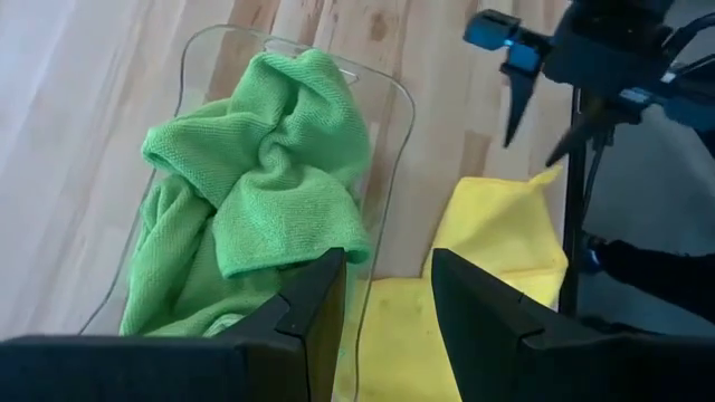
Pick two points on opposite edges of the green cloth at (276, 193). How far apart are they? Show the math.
Actual size ≈ 13.5 cm
Edge pixels: (150, 192), (351, 194)
Size in the image = √((351 − 150)² + (194 − 192)²) = 201 px
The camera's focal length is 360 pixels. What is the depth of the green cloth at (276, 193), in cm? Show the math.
Depth = focal length × actual size ÷ size in the image = 360 × 13.5 ÷ 201 = 24.2 cm
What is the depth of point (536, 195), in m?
0.369
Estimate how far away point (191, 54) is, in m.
0.354
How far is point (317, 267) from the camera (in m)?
0.088
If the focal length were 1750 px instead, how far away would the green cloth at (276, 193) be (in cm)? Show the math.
Depth = focal length × actual size ÷ size in the image = 1750 × 13.5 ÷ 201 = 117.5 cm
